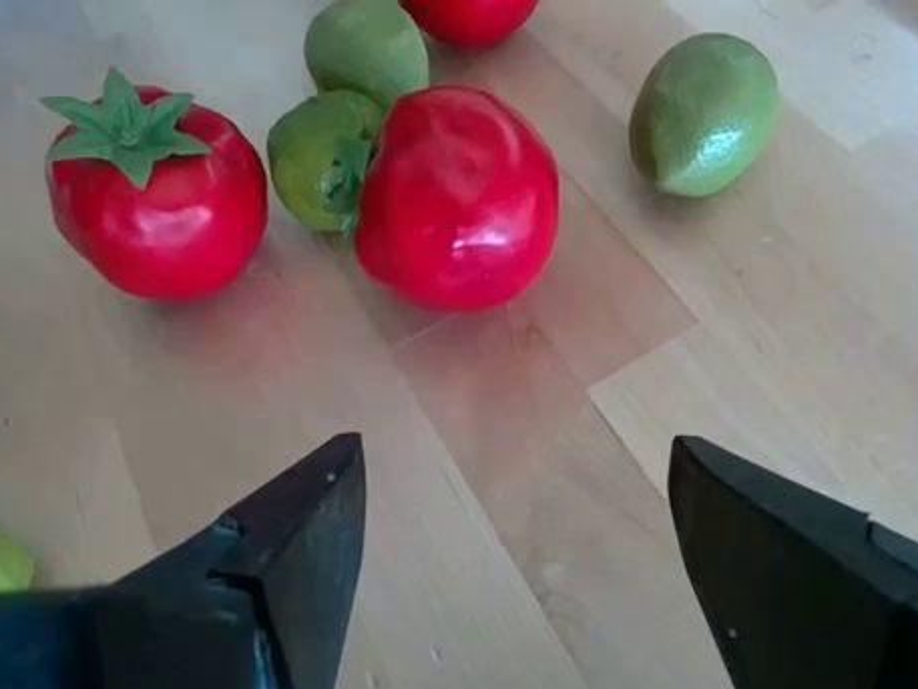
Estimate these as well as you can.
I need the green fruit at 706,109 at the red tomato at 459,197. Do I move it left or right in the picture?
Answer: left
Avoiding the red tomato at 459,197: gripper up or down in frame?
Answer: down
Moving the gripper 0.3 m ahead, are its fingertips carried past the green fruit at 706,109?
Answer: Yes
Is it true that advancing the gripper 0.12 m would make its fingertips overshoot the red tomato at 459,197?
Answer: Yes
